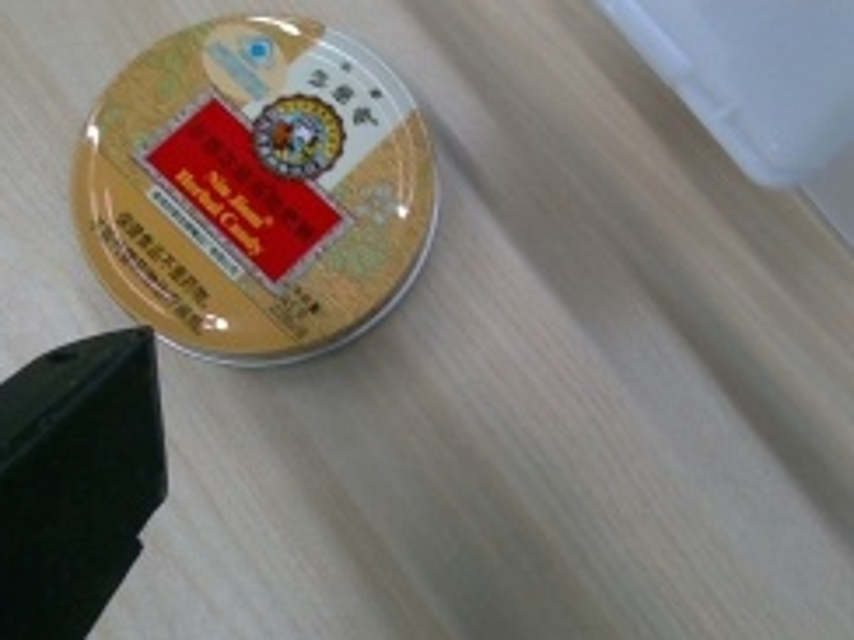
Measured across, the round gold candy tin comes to 68 mm.
